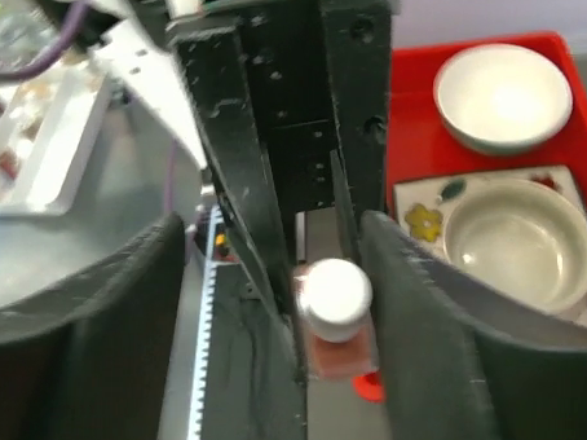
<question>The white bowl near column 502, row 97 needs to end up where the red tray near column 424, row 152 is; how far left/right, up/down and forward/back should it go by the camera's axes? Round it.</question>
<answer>8 cm left, 7 cm down, 5 cm forward</answer>
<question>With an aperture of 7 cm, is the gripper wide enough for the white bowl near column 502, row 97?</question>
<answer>no</answer>
